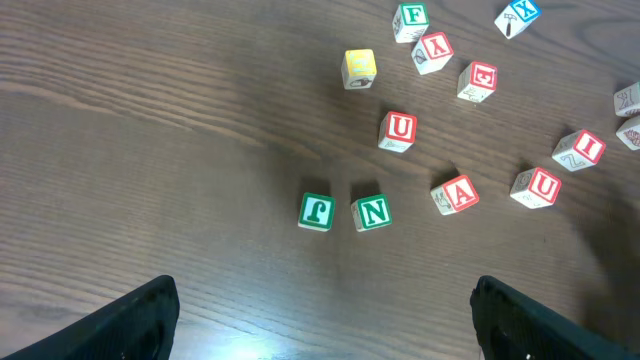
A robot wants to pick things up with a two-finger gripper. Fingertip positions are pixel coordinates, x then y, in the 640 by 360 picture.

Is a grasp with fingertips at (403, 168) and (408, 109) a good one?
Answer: Yes

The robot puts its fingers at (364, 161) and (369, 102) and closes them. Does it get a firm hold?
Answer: No

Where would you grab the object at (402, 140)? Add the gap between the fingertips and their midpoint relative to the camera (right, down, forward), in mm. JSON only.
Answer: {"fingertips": [[369, 131], [417, 140]], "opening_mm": 54, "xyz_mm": [78, -49, 355]}

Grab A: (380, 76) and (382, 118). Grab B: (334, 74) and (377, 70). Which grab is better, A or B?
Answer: B

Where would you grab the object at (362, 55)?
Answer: [[333, 77], [378, 72]]

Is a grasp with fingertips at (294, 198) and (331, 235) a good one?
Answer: Yes

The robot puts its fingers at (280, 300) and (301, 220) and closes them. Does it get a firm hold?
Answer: No

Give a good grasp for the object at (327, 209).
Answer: [[289, 209], [340, 219]]

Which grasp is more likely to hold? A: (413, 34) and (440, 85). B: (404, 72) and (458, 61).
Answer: B

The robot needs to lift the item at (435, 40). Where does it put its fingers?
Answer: [[398, 62], [457, 56]]

